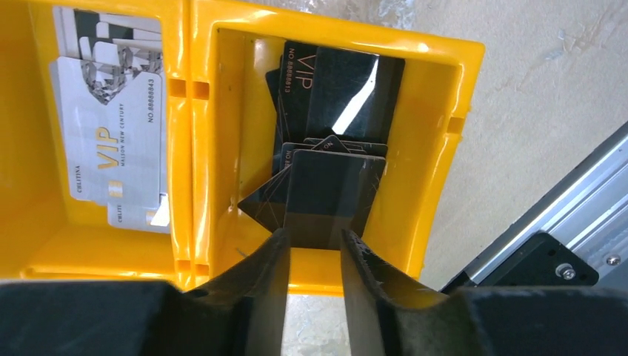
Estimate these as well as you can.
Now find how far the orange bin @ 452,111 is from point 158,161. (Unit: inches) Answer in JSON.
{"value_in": 6.6}
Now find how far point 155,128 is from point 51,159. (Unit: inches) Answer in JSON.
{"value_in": 3.2}
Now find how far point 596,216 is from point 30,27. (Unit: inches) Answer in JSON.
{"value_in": 15.9}
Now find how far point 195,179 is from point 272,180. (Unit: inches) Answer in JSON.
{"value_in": 2.8}
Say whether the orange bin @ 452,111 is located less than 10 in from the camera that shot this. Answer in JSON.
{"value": true}
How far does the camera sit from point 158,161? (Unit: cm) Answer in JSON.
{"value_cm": 19.7}
